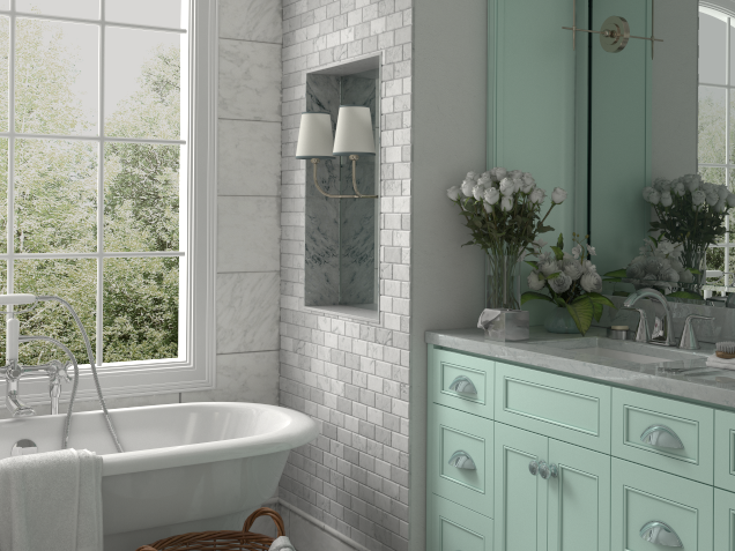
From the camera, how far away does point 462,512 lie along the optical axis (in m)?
3.85

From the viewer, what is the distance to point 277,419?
4.38 metres

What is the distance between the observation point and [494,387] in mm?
3656

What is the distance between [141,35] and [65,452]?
22.9 feet

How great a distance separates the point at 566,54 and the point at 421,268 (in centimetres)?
112

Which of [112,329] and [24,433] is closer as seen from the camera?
[24,433]

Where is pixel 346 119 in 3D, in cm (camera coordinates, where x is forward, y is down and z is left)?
(422, -65, 9)

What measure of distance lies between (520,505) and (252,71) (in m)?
2.48

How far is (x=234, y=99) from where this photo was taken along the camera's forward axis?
4872 mm

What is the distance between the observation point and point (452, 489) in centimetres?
391

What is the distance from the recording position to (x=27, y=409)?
161 inches

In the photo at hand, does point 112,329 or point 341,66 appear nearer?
point 341,66

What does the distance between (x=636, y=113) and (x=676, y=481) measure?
164 cm

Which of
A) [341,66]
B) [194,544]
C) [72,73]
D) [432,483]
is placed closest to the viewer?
[194,544]

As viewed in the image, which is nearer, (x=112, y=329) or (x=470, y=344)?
(x=470, y=344)

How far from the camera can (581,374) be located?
3.23 meters

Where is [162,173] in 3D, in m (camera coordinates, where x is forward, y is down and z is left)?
(9.97, -0.99, 1.98)

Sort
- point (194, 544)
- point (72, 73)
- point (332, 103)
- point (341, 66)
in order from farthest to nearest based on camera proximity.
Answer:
point (72, 73), point (332, 103), point (341, 66), point (194, 544)

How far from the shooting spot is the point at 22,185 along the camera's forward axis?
9.35 metres

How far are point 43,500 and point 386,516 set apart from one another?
4.54ft

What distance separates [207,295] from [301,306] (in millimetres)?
444

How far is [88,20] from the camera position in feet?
14.9

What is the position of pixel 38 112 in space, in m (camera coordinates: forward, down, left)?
(9.37, -1.49, 2.99)
